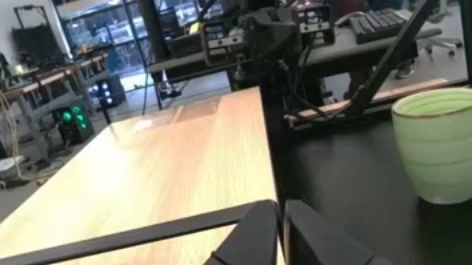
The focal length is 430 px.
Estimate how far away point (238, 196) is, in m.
0.26
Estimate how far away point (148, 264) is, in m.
0.20
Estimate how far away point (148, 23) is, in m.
1.26
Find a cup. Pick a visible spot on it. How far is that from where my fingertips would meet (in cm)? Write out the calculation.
Where the fingertips would meet: at (280, 223), depth ≈ 11.0 cm
Cup: at (440, 116), depth ≈ 39.9 cm
Forward = object depth - fingertip depth = 39.9 - 11.0 = 28.9 cm
Right of the fingertips ≈ 17.5 cm
Down from the fingertips ≈ -4.8 cm
Distance = sqrt(forward^2 + right^2 + down^2) = sqrt(28.9^2 + 17.5^2 + (-4.8)^2) = 34.1 cm
